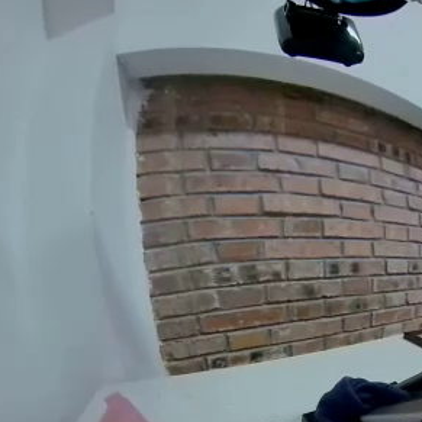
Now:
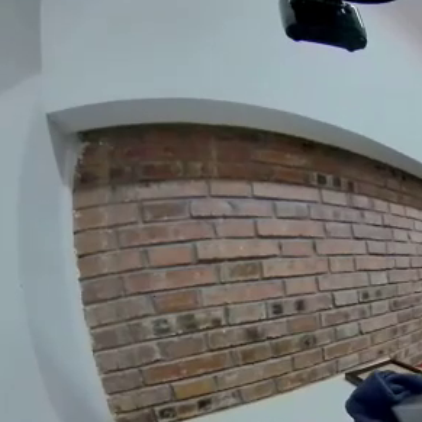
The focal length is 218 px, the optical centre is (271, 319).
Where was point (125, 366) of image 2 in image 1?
[182, 312]
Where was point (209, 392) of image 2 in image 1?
[262, 345]
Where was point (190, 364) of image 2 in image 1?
[247, 315]
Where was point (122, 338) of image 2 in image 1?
[182, 284]
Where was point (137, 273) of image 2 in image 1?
[201, 219]
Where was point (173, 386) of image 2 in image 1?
[228, 336]
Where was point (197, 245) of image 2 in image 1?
[263, 197]
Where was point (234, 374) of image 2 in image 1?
[287, 329]
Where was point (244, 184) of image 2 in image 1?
[309, 143]
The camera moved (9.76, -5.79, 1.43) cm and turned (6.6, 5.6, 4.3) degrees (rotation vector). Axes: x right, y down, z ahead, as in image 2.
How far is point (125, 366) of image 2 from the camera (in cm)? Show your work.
Same point in image 1: (182, 312)
Lens distortion: too large to triangulate
Estimated depth ≈ 49.0 cm
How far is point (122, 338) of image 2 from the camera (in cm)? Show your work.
Same point in image 1: (182, 284)
Lens distortion: too large to triangulate
Estimated depth ≈ 48.1 cm
